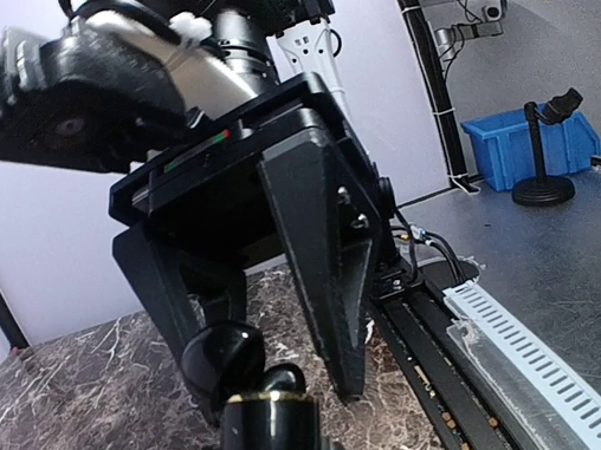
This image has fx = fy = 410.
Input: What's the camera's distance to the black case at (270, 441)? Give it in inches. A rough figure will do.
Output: Estimated at 3 inches.
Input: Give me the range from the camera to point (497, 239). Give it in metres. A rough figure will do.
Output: Its depth is about 0.52 metres.
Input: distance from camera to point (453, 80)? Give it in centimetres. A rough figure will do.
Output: Estimated at 88 centimetres.
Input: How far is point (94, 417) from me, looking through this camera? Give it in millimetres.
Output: I'd say 407 millimetres.
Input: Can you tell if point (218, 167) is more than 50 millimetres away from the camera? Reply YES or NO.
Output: YES
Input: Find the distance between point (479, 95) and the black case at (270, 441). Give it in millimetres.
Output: Approximately 1006 millimetres.
